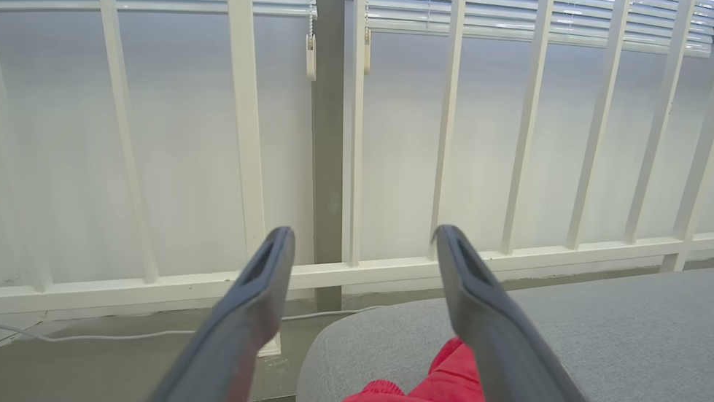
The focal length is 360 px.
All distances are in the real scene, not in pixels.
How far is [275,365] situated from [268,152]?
0.504 meters

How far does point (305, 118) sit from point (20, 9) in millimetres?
563

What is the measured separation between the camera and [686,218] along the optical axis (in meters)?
0.898

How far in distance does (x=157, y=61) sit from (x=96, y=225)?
42.6 cm

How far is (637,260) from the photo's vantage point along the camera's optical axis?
1.007 meters

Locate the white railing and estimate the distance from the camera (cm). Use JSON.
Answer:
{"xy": [243, 128], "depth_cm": 63.5}

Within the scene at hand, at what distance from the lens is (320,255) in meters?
0.944

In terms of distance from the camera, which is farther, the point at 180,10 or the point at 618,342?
the point at 180,10

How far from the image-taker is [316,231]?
0.922 metres

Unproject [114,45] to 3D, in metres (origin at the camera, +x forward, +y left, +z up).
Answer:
(0.557, 0.386, 0.248)

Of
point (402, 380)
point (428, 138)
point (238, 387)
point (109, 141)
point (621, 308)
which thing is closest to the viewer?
point (238, 387)

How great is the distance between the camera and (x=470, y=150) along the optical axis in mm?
1015

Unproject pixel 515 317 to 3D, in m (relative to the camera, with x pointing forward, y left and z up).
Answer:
(0.073, -0.033, -0.024)

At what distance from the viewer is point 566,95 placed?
40.36 inches

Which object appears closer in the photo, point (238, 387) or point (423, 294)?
point (238, 387)

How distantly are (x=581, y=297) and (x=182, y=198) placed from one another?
2.807ft

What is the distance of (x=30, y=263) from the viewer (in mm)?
621

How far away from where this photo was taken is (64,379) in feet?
2.178
